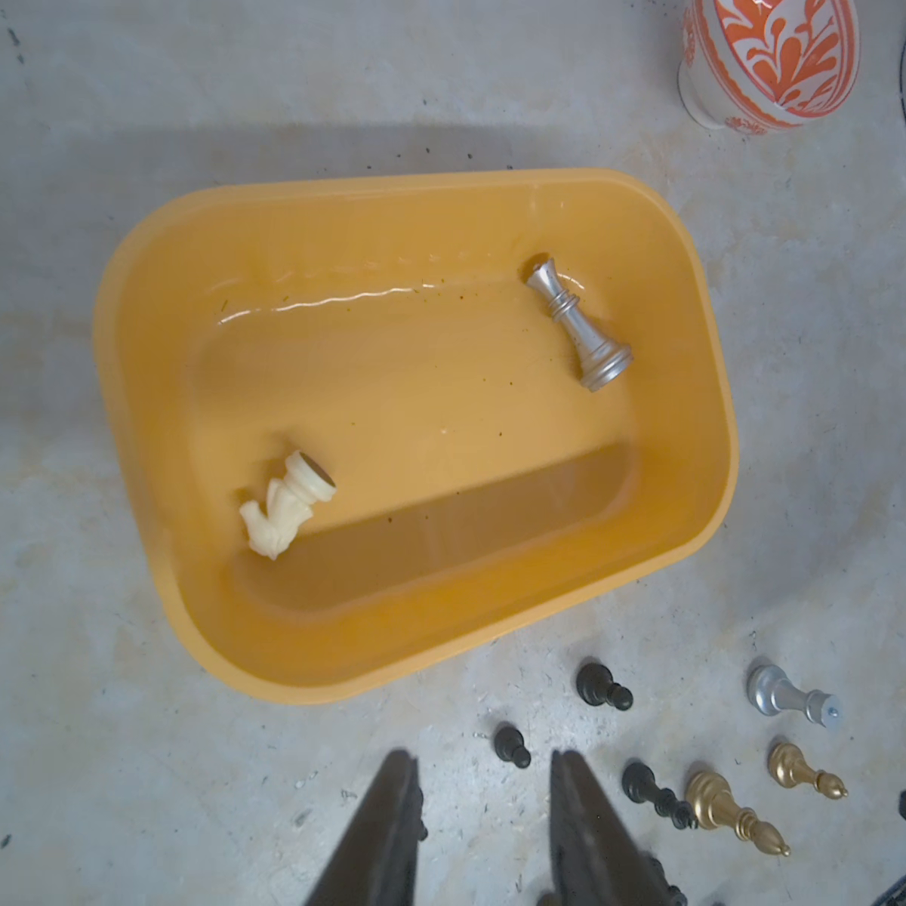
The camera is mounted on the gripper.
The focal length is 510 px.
With pixel columns counted from the left edge, is the centre column minus the cream knight's column negative or positive?
Positive.
Suppose the planner flips the frame vertically. Which side, left or right, holds the cream knight?
Left.
